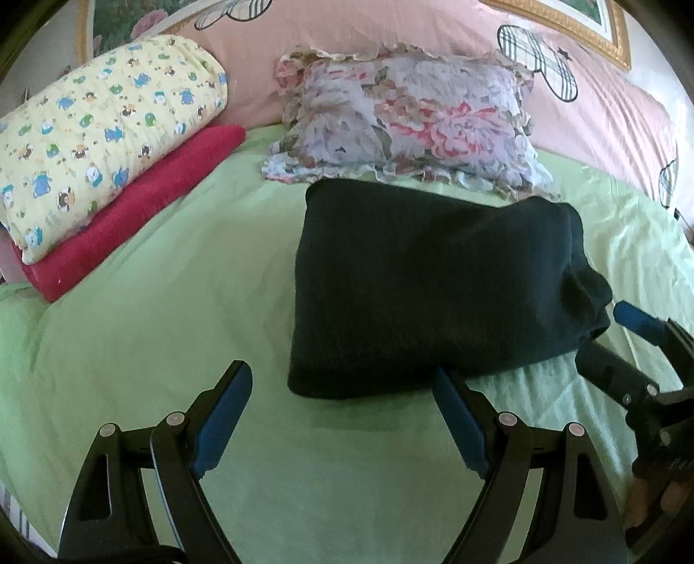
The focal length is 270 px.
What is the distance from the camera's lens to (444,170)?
1.085 ft

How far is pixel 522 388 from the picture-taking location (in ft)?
0.474

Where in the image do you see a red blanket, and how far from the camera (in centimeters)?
(129, 226), 28.0 centimeters

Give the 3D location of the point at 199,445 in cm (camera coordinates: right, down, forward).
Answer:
(-4.2, 4.5, 6.1)

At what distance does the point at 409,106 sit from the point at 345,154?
12.1cm

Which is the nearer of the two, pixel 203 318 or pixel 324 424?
pixel 324 424

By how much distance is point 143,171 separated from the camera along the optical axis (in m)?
0.314

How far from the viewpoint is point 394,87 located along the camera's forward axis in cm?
30.4

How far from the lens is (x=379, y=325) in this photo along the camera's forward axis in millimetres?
123

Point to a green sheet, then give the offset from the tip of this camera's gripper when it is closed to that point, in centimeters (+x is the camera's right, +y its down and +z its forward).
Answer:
(129, 347), offset (-17.3, 1.1, 3.5)

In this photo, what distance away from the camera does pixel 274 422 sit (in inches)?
5.43

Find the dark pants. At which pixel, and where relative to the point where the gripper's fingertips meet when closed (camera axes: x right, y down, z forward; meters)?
[425, 286], offset (0.045, -0.037, 0.005)

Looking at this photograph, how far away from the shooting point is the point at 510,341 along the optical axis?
0.403 feet

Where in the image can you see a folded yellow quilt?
[100,129]

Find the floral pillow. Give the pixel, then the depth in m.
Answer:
(403, 121), 0.311 m

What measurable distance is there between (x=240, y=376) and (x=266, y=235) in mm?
185

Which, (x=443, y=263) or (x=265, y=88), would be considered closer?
(x=443, y=263)

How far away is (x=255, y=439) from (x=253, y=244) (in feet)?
0.594

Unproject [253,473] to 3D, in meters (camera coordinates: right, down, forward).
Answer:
(-0.048, 0.100, 0.116)

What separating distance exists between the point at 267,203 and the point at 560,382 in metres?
0.350

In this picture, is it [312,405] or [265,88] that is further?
[265,88]

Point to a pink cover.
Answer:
[585, 108]

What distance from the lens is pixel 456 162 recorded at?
0.322m
